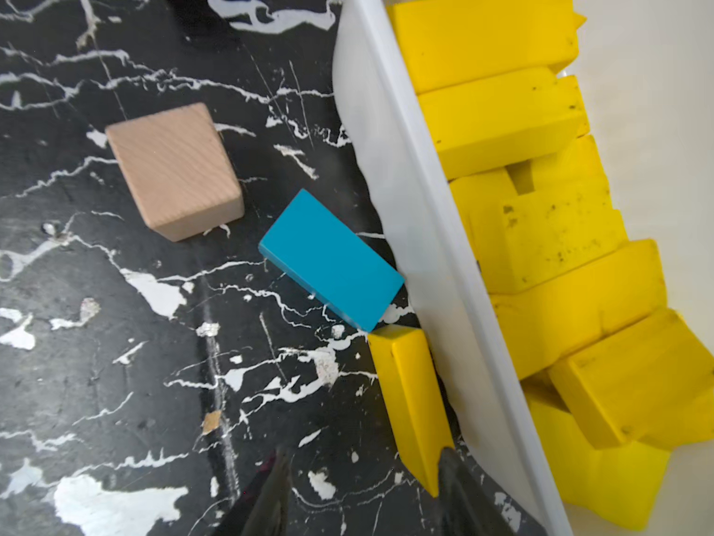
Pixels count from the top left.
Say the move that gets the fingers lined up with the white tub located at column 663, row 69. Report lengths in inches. 5.3 inches right; 4.2 inches up.
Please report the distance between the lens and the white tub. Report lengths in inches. ~5.7 inches.
